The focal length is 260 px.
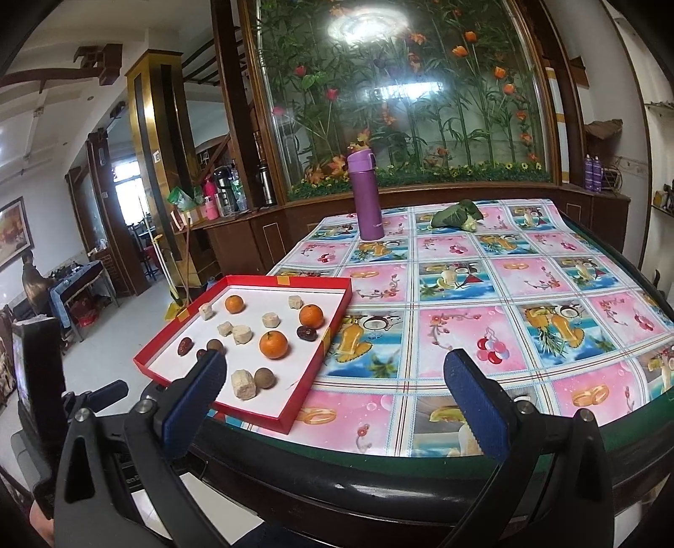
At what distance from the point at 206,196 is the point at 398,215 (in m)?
1.79

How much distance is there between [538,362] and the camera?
0.672 feet

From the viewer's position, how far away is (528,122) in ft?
3.34

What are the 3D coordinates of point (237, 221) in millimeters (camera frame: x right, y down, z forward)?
(-635, -376, 1603)

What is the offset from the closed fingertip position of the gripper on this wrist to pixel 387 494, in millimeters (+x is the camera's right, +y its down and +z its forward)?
(38, 120, 7)

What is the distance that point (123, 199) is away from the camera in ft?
10.75

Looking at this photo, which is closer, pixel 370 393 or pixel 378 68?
pixel 370 393

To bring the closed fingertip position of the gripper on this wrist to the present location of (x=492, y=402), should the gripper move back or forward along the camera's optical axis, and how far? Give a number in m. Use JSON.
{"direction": "back", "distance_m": 0.065}

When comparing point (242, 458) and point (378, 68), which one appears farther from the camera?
point (378, 68)

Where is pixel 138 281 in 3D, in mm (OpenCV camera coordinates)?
(-2814, 47, 2976)

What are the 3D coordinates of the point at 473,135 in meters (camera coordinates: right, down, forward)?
(0.824, -0.839, 1.197)

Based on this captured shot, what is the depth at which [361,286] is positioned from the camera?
446 mm

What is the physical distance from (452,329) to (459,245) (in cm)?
28.2

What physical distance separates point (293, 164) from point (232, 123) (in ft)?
1.78

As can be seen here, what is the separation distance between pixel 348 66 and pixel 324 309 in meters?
1.52

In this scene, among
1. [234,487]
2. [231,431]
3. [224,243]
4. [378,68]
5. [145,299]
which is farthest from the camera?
[145,299]

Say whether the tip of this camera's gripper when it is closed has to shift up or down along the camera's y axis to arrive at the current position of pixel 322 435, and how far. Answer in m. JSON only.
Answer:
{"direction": "down", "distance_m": 0.106}

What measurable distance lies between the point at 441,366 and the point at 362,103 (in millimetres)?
1524

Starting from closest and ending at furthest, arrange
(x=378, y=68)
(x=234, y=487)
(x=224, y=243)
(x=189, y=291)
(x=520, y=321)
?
(x=234, y=487) < (x=520, y=321) < (x=378, y=68) < (x=224, y=243) < (x=189, y=291)

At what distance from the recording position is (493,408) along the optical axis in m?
0.06

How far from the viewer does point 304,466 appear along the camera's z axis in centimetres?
17.0

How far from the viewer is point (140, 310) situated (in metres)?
2.46

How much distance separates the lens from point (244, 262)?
1767mm

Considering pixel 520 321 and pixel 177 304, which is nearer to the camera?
pixel 520 321

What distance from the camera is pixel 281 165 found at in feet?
5.18

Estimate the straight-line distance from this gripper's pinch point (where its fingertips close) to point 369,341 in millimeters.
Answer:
195

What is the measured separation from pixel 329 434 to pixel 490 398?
0.18 metres
